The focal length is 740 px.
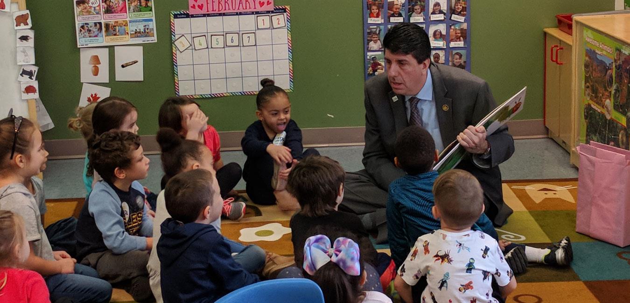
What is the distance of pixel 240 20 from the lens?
173 inches

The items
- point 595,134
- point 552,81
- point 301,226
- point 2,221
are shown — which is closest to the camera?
point 2,221

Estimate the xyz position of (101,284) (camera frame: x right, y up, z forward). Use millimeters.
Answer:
(-754, -471, 2629)

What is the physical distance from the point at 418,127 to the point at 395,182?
0.21 m

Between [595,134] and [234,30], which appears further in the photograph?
[234,30]

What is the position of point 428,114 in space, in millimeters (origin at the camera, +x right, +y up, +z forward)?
(487, 159, 3191)

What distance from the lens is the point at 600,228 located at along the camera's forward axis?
9.84 ft

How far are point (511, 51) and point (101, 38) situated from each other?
2.44 metres

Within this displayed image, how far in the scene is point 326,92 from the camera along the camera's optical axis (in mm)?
4520

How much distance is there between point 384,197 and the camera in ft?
10.6

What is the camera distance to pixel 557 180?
12.4ft

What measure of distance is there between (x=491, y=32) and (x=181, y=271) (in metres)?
2.88

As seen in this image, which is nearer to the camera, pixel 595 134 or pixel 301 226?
pixel 301 226

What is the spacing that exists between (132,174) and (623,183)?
6.11ft

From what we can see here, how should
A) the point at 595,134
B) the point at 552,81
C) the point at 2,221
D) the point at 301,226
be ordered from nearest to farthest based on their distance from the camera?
the point at 2,221 < the point at 301,226 < the point at 595,134 < the point at 552,81

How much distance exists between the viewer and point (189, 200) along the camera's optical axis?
2.17m

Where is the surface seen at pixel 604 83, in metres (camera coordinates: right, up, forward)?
(1.37, 0.32, 3.52)

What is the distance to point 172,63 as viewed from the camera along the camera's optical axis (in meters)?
4.46

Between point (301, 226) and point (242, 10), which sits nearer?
point (301, 226)

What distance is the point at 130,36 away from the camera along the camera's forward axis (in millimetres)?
4418

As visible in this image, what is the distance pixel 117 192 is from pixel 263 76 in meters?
1.91

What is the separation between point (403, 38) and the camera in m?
2.95

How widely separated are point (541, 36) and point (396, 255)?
7.60 ft
